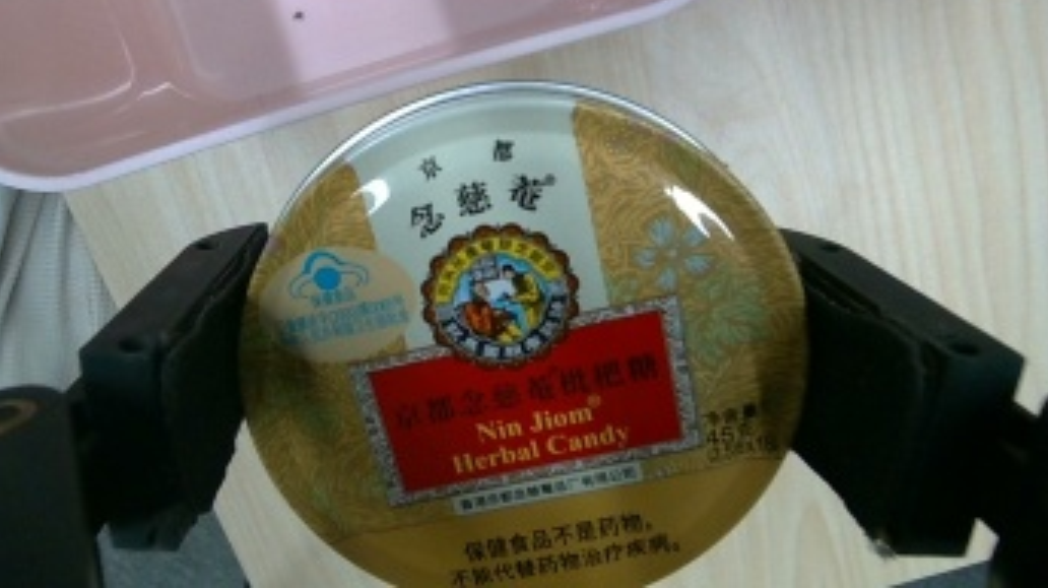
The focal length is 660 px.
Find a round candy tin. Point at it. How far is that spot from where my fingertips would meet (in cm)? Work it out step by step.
Where the fingertips would meet: pixel (499, 260), depth ≈ 11.2 cm
Round candy tin: pixel (525, 333), depth ≈ 7.0 cm
Ahead = object depth − fingertip depth = 7.0 − 11.2 = -4.2 cm
Right of the fingertips ≈ -0.1 cm
Down from the fingertips ≈ 0.5 cm
Straight-line distance = √(ahead² + right² + down²) = √((-4.2)² + (-0.1)² + 0.5²) = 4.2 cm
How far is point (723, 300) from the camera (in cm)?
7.0
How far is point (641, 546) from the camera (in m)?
0.077
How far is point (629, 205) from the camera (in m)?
0.067
